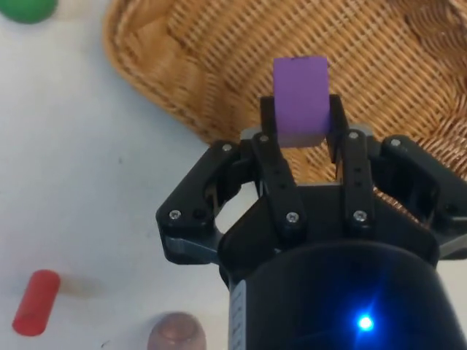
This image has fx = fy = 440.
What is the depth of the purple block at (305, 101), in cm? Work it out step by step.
True span ≈ 2.5 cm
Opposite edges: (275, 103), (329, 100)
Span in pixels = √((329 - 275)² + (103 - 100)²) = 54 px
Distance from the camera = focal length · true span / span in pixels = 440 · 2.5 / 54 = 20.4 cm
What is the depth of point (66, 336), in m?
0.506
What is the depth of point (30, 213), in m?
0.411
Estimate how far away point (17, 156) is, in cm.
37.9
